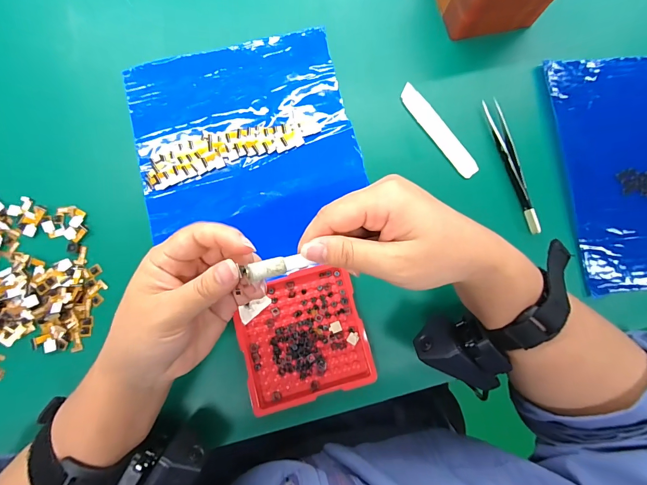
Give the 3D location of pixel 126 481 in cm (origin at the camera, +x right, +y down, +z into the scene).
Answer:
(-13.1, 15.9, 23.2)

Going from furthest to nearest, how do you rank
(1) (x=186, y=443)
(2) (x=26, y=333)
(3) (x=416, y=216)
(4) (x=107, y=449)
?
(2) (x=26, y=333)
(1) (x=186, y=443)
(4) (x=107, y=449)
(3) (x=416, y=216)

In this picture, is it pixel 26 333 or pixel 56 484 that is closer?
pixel 56 484

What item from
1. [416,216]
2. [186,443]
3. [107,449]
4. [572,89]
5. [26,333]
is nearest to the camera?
[416,216]

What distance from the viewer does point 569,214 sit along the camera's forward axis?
30.1 centimetres

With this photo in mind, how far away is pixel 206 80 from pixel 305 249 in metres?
0.221

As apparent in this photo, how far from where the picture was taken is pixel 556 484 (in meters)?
0.221

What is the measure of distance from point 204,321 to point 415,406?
27.2cm

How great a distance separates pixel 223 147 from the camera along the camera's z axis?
30.0 centimetres

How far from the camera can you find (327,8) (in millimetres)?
329

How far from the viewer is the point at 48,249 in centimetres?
28.5

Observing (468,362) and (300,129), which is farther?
(300,129)

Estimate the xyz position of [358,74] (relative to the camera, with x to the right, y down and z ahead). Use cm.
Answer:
(3.4, -16.1, 31.4)

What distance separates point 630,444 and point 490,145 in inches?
9.45

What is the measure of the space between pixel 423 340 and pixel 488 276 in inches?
2.75

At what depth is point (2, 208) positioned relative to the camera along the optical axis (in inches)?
11.37

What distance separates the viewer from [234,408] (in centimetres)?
27.8

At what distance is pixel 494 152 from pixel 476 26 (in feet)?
0.392

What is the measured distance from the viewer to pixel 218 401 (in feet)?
0.910

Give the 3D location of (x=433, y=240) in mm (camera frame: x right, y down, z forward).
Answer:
(61, -2, 185)

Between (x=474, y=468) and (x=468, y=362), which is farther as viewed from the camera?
(x=474, y=468)

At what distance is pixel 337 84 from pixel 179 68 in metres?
0.149

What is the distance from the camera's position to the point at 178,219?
0.965 feet
